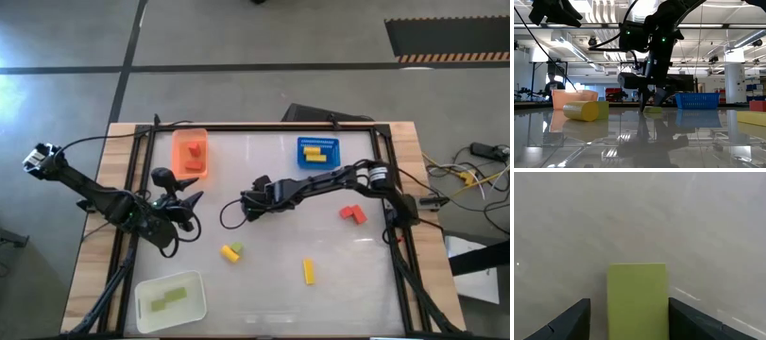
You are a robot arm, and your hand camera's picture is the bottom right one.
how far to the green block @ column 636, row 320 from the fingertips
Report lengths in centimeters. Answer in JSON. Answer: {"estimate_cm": 1.1}
